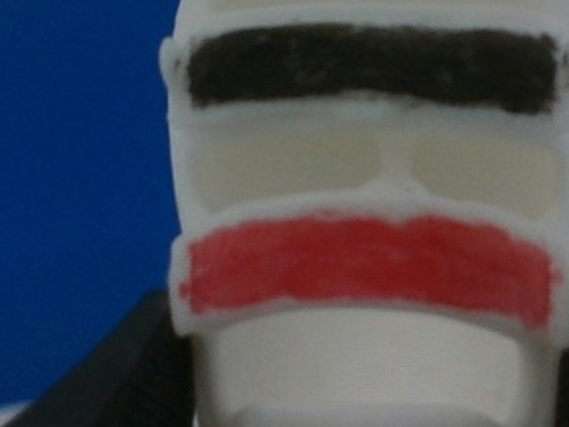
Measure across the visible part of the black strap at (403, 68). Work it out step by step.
Real size ≈ 4.0 cm
Endpoints: (188, 64), (556, 71)
Apparent size = √((556 - 188)² + (71 - 64)²) = 368 px
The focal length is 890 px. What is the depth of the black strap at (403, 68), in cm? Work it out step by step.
Distance = focal length · real size / apparent size = 890 · 4.0 / 368 = 9.7 cm
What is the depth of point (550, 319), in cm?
11.5
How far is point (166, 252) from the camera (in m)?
0.19
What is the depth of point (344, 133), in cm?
9.3
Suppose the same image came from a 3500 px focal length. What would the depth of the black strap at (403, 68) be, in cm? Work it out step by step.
Distance = focal length · real size / apparent size = 3500 · 4.0 / 368 = 38.0 cm
